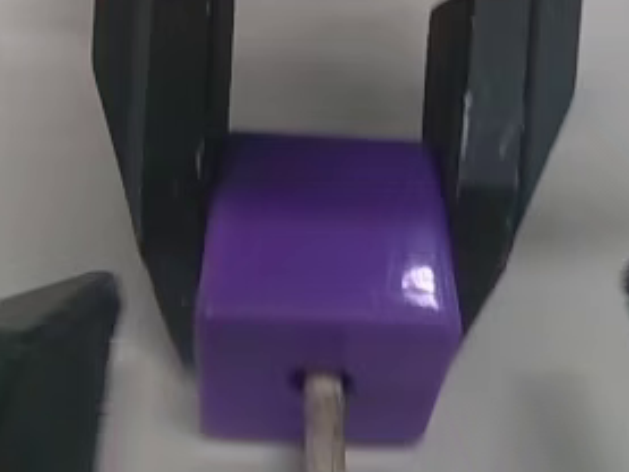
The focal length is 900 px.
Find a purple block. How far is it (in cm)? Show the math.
Position in the image: (328, 250)
Edge pixels: (201, 285), (455, 294)
Span in pixels = √((455 − 201)² + (294 − 285)²) = 254 px
Physical span ≈ 2.8 cm
Depth = focal length × physical span / span in pixels = 900 × 2.8 / 254 = 9.9 cm
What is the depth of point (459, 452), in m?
0.117
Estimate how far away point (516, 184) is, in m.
0.105
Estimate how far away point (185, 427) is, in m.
0.117
